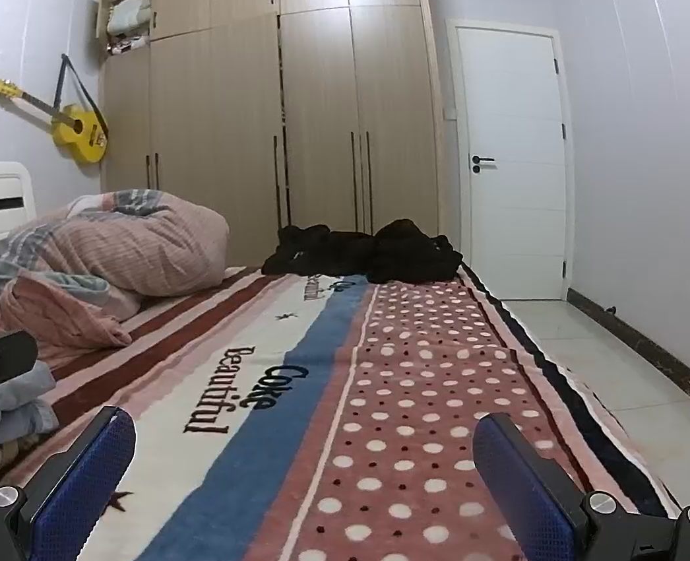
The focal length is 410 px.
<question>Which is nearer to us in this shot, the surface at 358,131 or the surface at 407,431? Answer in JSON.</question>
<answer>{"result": "surface at 407,431"}</answer>
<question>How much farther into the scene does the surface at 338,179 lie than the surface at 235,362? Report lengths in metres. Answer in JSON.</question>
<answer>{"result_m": 1.55}</answer>
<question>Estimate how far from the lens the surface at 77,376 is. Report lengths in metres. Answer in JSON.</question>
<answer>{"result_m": 0.55}</answer>
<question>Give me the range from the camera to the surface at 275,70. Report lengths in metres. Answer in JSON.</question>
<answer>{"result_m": 2.08}</answer>
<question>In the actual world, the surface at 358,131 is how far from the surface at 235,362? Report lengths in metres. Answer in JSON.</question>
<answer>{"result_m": 1.77}</answer>
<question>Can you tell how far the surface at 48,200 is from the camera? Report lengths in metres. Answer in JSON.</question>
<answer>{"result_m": 1.82}</answer>
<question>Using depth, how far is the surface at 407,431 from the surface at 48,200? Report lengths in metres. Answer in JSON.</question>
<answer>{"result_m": 2.32}</answer>
